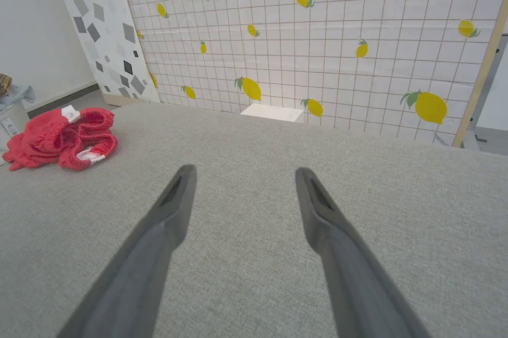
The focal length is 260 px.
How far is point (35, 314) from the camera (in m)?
0.205
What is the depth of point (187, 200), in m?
0.094
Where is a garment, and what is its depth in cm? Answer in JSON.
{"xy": [66, 138], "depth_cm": 37.9}
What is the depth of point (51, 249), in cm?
25.7
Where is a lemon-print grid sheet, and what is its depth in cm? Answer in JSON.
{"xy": [284, 35], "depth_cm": 83.6}
